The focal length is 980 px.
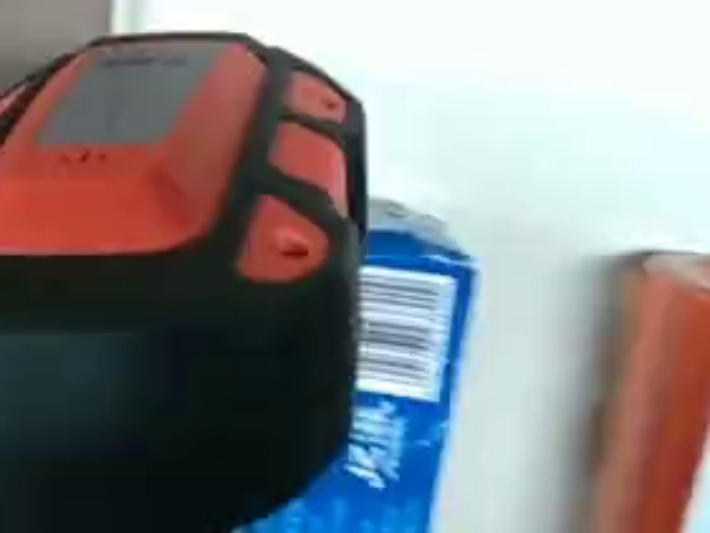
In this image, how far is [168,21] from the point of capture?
0.967 ft

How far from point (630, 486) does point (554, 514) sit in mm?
47

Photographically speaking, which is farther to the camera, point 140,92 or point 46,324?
point 140,92

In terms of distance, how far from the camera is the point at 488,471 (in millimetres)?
325

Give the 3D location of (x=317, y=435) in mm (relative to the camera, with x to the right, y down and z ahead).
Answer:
(-4, 16, 90)

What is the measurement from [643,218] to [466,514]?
0.358 ft

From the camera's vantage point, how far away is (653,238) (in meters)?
0.309

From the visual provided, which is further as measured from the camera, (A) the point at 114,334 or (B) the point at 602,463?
(B) the point at 602,463

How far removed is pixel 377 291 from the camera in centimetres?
25.5

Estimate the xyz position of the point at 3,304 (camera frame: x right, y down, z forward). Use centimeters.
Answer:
(-3.0, 0.3, 8.1)

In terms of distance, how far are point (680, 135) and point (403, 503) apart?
0.135m

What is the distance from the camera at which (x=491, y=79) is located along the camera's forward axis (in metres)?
0.299

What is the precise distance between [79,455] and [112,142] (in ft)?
0.143

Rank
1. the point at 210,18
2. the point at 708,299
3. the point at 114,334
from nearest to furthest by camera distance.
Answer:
the point at 114,334, the point at 708,299, the point at 210,18

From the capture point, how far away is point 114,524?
83 millimetres

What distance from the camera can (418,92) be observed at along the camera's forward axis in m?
0.300

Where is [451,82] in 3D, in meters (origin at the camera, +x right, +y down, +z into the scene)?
(0.027, -0.054, 0.299)

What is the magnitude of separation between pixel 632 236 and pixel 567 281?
0.90 inches

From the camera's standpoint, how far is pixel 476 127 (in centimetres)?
30.2

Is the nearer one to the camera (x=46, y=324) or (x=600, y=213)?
(x=46, y=324)

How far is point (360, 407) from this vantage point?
0.262m

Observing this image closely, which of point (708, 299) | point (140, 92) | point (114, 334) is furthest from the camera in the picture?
point (708, 299)

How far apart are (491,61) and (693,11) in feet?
0.184
